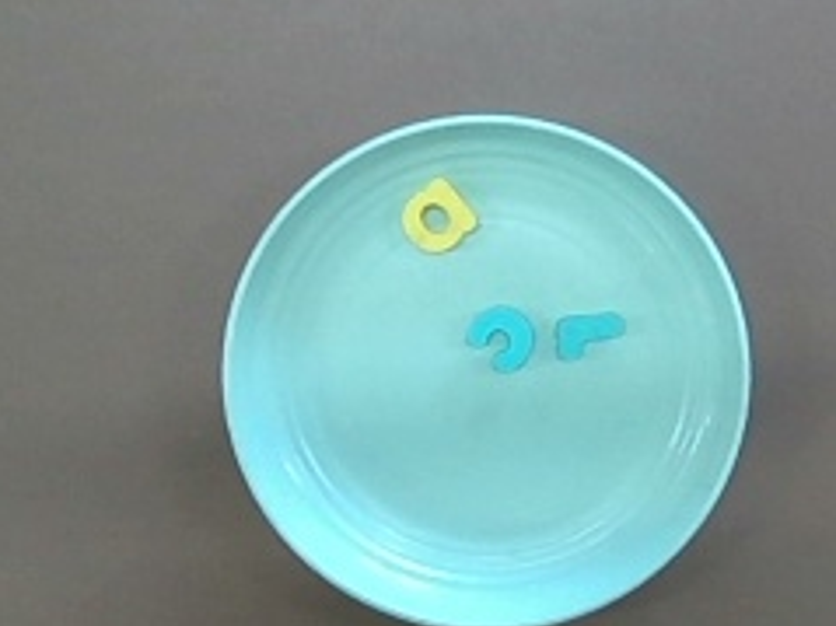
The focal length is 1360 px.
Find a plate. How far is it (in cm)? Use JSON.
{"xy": [501, 484], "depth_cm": 53.3}
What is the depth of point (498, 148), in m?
0.51
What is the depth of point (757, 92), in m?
0.52
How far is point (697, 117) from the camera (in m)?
0.52
